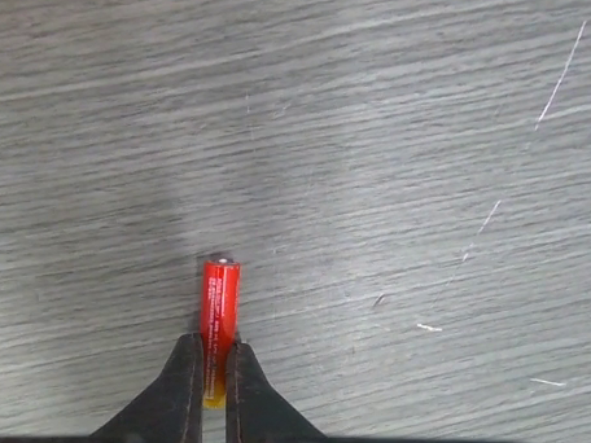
approx. length of the red-orange battery at x=219, y=290 - 43 mm
camera-to-red-orange battery at x=219, y=290 distance - 143 mm
